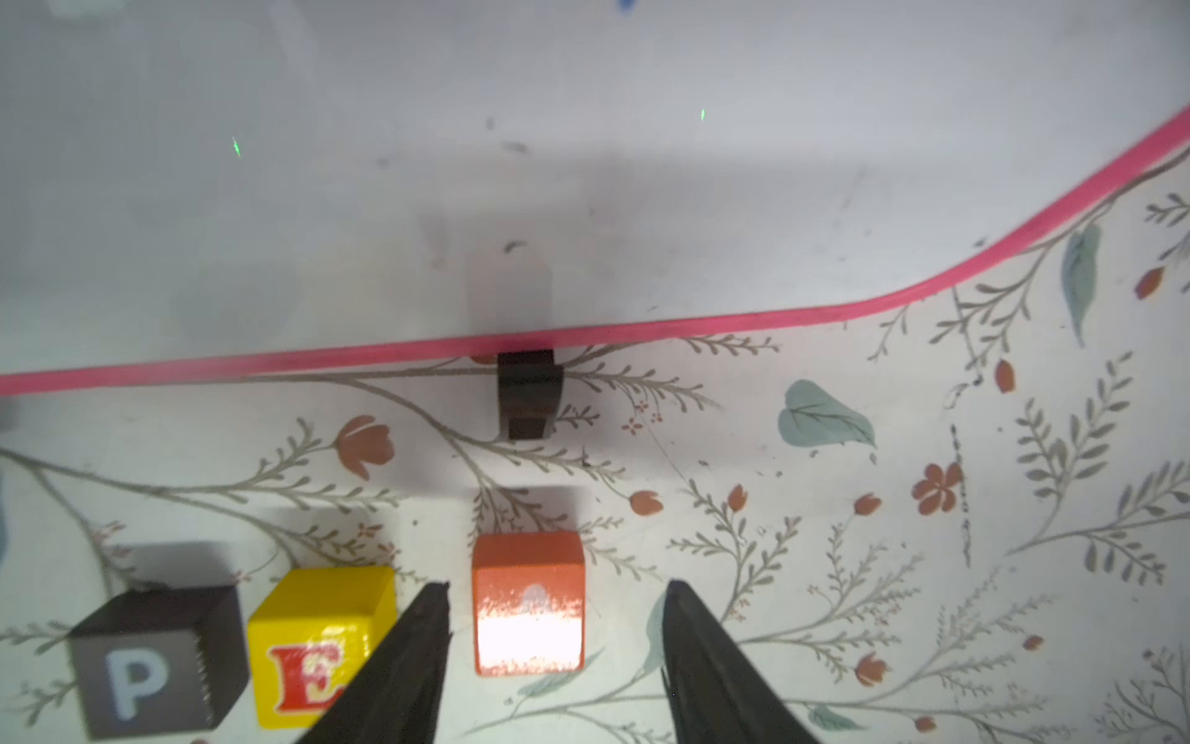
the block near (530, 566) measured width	0.027 m.
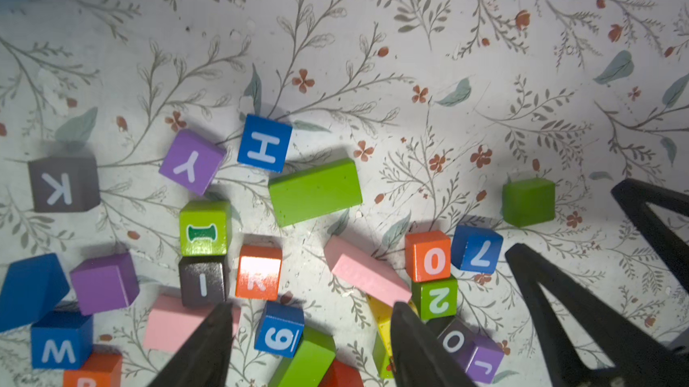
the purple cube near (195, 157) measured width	0.030 m.
